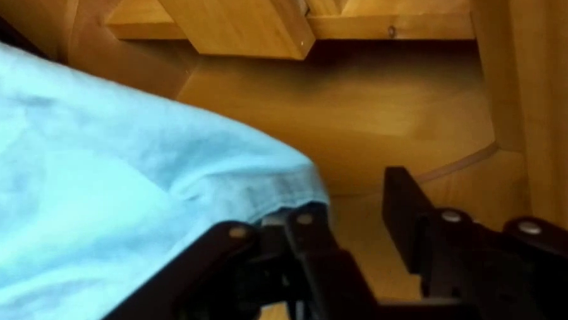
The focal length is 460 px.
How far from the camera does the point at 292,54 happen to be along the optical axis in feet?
0.836

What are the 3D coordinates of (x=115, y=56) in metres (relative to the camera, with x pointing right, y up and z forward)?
(-0.151, 0.093, 0.410)

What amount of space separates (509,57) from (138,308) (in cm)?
14.0

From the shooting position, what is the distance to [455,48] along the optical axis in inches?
13.29

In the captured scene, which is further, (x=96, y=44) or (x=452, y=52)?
(x=96, y=44)

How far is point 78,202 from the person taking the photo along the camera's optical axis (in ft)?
0.548

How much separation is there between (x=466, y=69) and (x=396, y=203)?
8.03 inches

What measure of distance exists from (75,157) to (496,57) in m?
0.156

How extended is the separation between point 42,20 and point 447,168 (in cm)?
32.9

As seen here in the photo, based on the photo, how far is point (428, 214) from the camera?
0.440 ft

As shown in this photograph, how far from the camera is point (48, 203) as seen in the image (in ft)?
0.548

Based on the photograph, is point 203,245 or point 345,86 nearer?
point 203,245

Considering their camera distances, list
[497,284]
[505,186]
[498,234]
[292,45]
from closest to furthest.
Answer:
1. [497,284]
2. [498,234]
3. [292,45]
4. [505,186]

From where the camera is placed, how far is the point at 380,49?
37.3cm

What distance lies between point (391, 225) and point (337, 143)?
18.4 centimetres

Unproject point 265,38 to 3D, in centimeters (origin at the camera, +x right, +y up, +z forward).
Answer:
(-1.0, 6.7, 25.1)

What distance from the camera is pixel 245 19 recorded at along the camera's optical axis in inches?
9.62

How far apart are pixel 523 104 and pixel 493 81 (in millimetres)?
19

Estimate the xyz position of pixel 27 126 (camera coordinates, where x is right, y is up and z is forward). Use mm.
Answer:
(-93, 12, 165)

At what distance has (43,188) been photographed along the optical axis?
0.167 m

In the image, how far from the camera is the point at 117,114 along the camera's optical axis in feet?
0.542

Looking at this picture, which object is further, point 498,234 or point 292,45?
point 292,45

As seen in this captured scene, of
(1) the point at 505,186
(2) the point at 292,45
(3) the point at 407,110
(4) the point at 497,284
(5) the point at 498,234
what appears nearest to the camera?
(4) the point at 497,284
